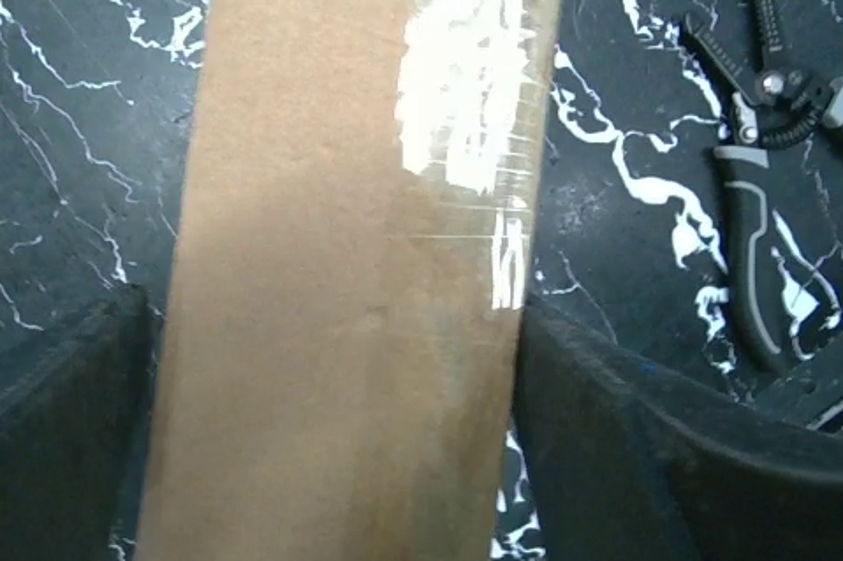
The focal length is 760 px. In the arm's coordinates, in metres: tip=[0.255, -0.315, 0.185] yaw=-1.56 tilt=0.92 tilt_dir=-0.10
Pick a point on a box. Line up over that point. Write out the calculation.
Box: pixel (361, 185)
Going straight down, the gripper lands at: (322, 305)
Error right in the picture ≈ 0.004 m
Error up in the picture ≈ 0.022 m
Picture right, in the arm's axes = (cos(yaw), sin(yaw)) = (cos(-1.56), sin(-1.56)) = (0.011, -1.000)
Picture up, in the arm's axes = (-sin(yaw), cos(yaw)) = (1.000, 0.011)
Move = error right × picture right + error up × picture up = 0.004 × (0.011, -1.000) + 0.022 × (1.000, 0.011) = (0.022, -0.004) m
Target = tip + move = (0.255, -0.315) + (0.022, -0.004) = (0.277, -0.319) m
Length of the move = √(0.022² + (-0.004)²) = 0.022 m
Lined up before moving (within 0.02 m)? 0.022 ≥ 0.02, so no
